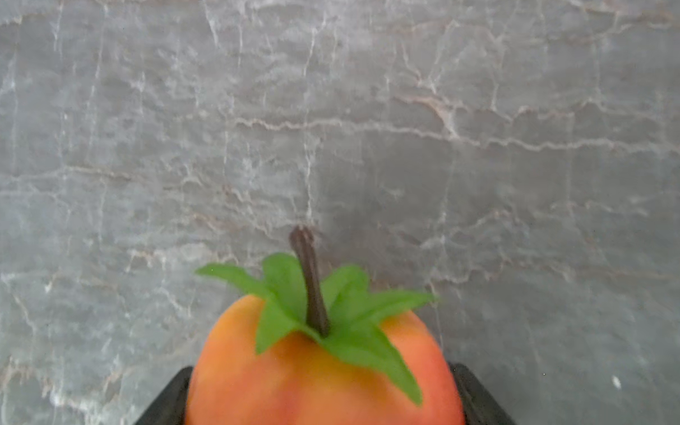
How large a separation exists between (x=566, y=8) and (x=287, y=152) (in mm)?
100

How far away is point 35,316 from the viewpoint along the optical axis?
12.1 centimetres

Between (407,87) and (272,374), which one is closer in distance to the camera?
(272,374)

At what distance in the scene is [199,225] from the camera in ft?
0.394

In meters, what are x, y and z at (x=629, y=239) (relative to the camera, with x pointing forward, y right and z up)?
(0.114, 0.083, -0.006)

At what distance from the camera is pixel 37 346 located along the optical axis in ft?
0.394

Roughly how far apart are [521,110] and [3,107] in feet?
0.585

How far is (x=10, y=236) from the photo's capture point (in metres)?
0.123

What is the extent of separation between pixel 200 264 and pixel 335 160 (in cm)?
5.3

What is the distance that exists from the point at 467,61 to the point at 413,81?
18mm

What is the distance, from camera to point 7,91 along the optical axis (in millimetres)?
126

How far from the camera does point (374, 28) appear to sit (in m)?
0.121

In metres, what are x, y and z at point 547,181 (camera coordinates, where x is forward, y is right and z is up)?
(0.116, 0.062, 0.009)

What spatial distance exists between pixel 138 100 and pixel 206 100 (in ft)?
0.080

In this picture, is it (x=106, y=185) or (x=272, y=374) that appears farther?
(x=106, y=185)

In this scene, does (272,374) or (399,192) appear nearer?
(272,374)

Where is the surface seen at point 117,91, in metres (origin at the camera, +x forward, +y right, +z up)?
(0.124, -0.078, 0.040)

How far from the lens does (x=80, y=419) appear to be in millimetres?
118

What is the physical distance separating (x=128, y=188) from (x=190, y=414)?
0.252 ft

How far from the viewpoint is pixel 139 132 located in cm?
12.3

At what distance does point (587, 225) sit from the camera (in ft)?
0.376
